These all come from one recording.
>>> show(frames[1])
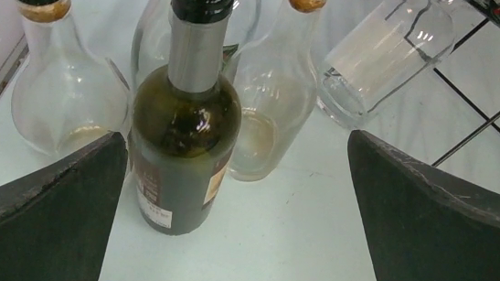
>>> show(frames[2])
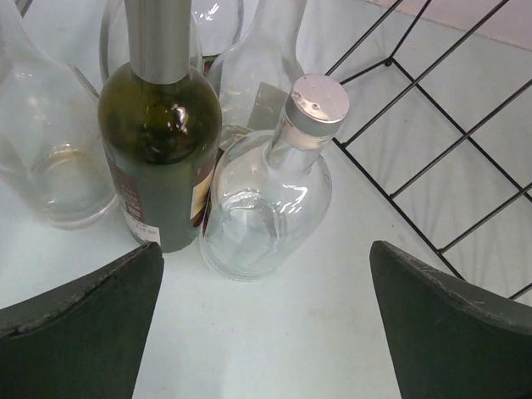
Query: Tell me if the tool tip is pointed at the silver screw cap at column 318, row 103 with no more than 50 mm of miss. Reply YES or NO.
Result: YES
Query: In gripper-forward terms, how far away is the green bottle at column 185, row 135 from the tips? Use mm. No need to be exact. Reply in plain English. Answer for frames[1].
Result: Something like 50 mm.
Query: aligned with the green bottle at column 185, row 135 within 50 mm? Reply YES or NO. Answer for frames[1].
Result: NO
